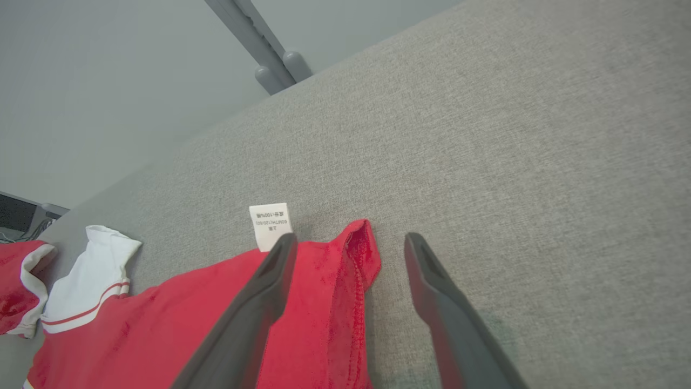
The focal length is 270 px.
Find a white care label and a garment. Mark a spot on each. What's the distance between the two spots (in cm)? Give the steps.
White care label: at (270, 215), depth ≈ 16.3 cm
Garment: at (126, 350), depth ≈ 20.9 cm
Difference across the image ≈ 17.3 cm
Depth difference = 20.9 - 16.3 = 4.6 cm
Total distance = √(difference across the image² + depth difference²) = √(17.3² + 4.6²) = 17.9 cm
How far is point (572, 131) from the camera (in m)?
0.149
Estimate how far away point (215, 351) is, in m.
0.059
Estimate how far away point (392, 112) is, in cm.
20.6
